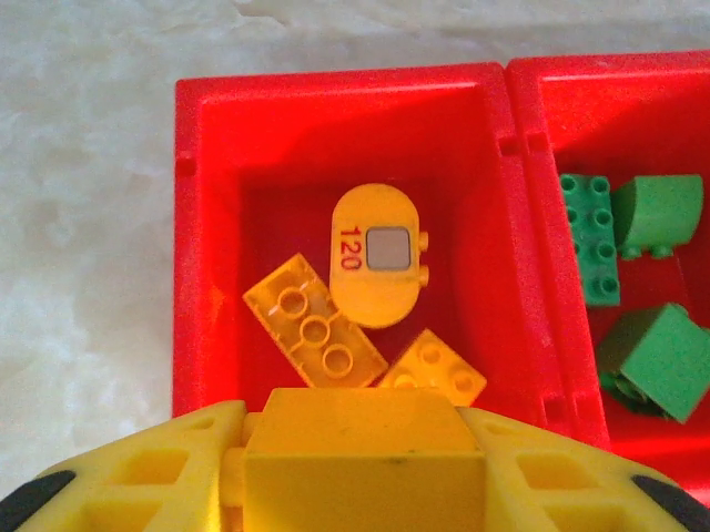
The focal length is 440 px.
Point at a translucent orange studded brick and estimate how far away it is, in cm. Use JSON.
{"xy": [328, 349], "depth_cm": 18.7}
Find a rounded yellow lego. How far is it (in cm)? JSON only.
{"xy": [378, 276], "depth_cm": 18.6}
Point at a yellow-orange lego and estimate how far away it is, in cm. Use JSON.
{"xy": [429, 365], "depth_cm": 17.0}
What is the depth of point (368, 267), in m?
0.187
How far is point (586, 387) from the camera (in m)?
0.134
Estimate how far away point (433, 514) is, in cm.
6.8
